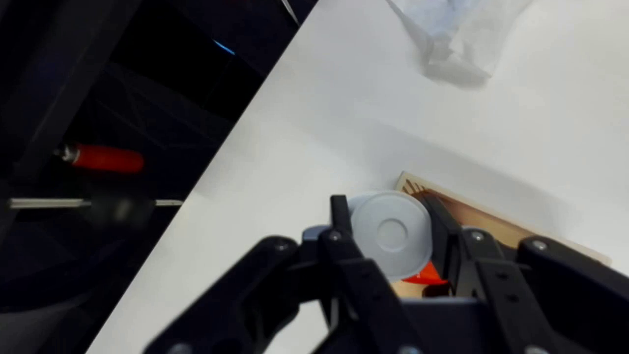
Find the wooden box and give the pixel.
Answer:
(496, 220)

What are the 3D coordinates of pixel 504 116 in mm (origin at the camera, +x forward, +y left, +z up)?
(291, -151, 50)

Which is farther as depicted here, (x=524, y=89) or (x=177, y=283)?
(x=177, y=283)

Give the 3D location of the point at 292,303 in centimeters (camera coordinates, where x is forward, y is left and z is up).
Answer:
(12.0, 0.8, -4.1)

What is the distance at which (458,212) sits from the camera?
0.256 meters

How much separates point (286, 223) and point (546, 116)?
22.9 centimetres

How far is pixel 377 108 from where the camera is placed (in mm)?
311

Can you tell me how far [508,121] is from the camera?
29.0cm

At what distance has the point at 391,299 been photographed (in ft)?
0.288

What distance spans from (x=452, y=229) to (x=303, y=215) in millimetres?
198

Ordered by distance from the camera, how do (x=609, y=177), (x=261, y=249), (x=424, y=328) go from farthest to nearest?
(x=609, y=177), (x=261, y=249), (x=424, y=328)

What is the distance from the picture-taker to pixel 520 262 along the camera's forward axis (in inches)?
4.66

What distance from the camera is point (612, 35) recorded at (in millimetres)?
278

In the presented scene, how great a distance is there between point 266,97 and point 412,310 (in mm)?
274

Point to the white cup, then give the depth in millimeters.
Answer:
(393, 235), 156 millimeters

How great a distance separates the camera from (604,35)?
279mm

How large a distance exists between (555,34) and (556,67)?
0.088 ft

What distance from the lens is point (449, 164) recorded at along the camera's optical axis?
29.7 centimetres
